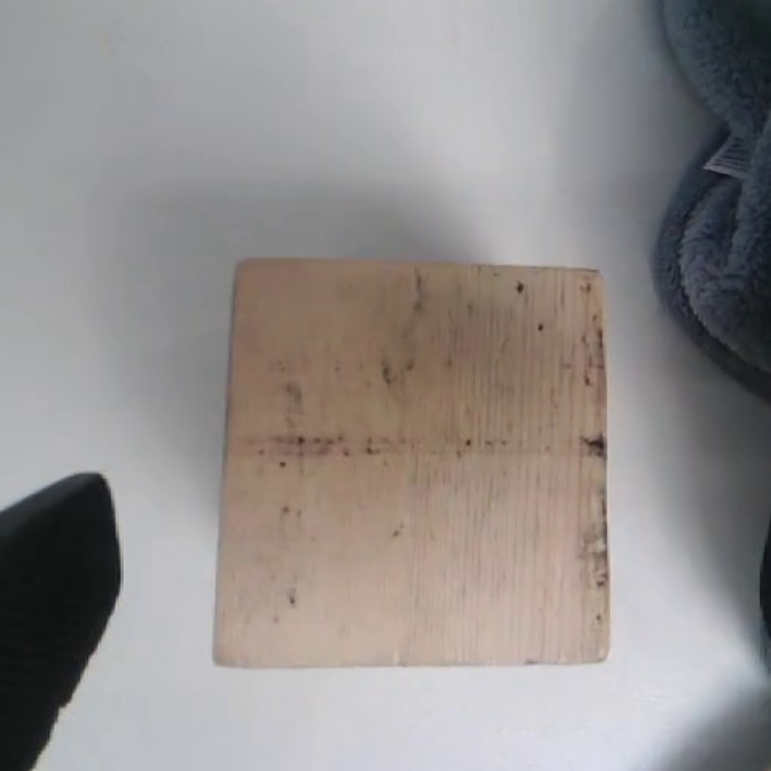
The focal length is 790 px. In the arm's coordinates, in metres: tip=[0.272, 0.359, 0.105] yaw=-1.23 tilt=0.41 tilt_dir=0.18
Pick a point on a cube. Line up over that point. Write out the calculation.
Cube: pixel (413, 463)
Going straight down, the gripper lands at: (423, 533)
Offset right in the picture ≈ -0.002 m
Offset up in the picture ≈ 0.015 m
Picture right, in the arm's axes = (cos(yaw), sin(yaw)) = (cos(-1.23), sin(-1.23)) = (0.334, -0.942)
Picture up, in the arm's axes = (-sin(yaw), cos(yaw)) = (0.942, 0.334)
Move = offset right × picture right + offset up × picture up = -0.002 × (0.334, -0.942) + 0.015 × (0.942, 0.334) = (0.013, 0.007) m
Target = tip + move = (0.272, 0.359) + (0.013, 0.007) = (0.285, 0.366) m
Distance to move = √(0.013² + 0.007²) = 0.015 m
Lined up before the move (within 0.02 m)? 0.015 < 0.02, so yes
